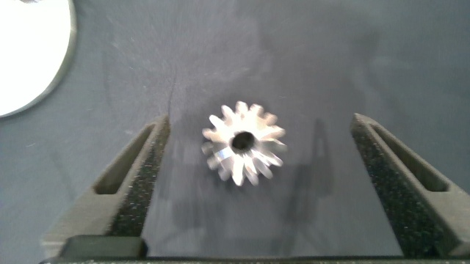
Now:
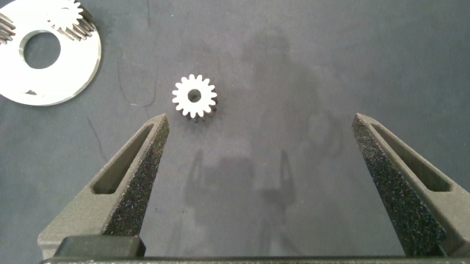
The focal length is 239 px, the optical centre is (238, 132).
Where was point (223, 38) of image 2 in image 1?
[299, 28]
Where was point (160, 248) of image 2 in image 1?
out of view
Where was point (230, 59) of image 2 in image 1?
[307, 70]
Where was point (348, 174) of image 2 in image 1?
out of view
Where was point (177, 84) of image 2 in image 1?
[213, 120]
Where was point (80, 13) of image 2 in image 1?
out of view
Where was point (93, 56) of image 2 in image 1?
[59, 37]
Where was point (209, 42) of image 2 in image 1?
[273, 32]
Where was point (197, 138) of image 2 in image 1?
[234, 203]
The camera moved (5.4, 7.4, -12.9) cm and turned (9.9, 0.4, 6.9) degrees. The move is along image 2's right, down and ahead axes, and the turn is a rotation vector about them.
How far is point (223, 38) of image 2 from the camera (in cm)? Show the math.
Same point in image 1: (299, 28)
Lens distortion: small
With the camera's turn undone = (299, 28) rotated by (-9.9, -0.4, -6.9) degrees = (284, 68)
Shift in x = 284 - 223 = 61 px
Pixels from centre = 284 - 238 = 46 px
Depth = (focal length * move right - pixels from centre * move ahead) / shift = (239 * 5.4 - 46 * (-12.9)) / 61 = (1290.6 - (-593.4)) / 61 = 1884 / 61 = 30.9 cm
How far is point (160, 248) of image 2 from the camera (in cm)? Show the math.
Same point in image 1: out of view, so can't triangulate
Estimated depth ~ 27.9 cm
